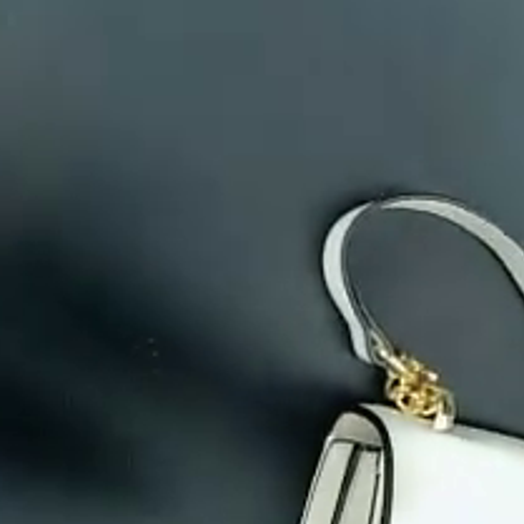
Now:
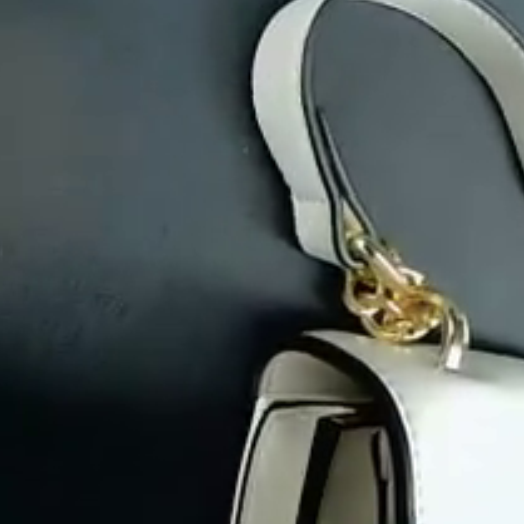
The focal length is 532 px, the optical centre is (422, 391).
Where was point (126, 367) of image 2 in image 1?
[249, 409]
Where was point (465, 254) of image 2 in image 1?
[486, 373]
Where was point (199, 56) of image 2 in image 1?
[298, 246]
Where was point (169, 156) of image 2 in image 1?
[281, 300]
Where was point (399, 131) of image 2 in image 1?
[428, 289]
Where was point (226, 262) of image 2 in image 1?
[312, 361]
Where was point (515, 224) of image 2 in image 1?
out of view
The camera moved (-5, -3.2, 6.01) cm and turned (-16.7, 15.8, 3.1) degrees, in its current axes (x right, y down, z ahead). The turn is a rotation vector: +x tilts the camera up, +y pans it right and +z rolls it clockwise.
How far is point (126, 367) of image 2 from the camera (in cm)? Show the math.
Same point in image 1: (249, 409)
Lens distortion: too large to triangulate
Depth by eye ≈ 8.5 cm
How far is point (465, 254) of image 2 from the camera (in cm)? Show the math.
Same point in image 1: (486, 373)
Lens distortion: small
With the camera's turn undone = (486, 373) rotated by (16.7, -15.8, -3.1) degrees = (331, 210)
Shift in x = 331 − 465 = -134 px
Pixels from centre = 331 − 422 = -91 px
Depth = (focal length × move right − pixels from centre × move ahead) ÷ shift = (532 × (-5) − (-91) × 6.01) ÷ (-134) = (-2660 − (-546.91)) ÷ (-134) = -2113.09 ÷ (-134) = 15.8 cm
